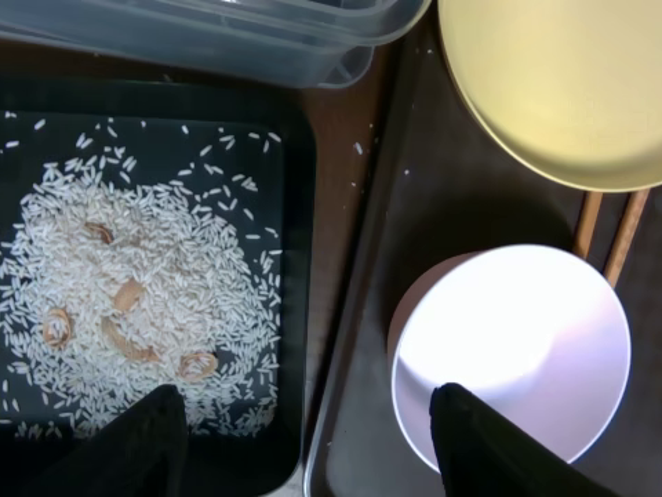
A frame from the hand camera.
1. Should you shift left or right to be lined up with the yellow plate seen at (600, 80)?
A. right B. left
A.
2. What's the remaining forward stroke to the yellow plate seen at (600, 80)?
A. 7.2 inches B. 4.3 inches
A.
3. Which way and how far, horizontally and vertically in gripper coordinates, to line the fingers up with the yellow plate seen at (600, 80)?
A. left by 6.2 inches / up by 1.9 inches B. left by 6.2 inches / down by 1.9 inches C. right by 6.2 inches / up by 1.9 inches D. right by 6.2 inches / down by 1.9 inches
C.
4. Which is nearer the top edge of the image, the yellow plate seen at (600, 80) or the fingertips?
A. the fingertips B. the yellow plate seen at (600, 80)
B.
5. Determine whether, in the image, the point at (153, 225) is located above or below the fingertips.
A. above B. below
A.
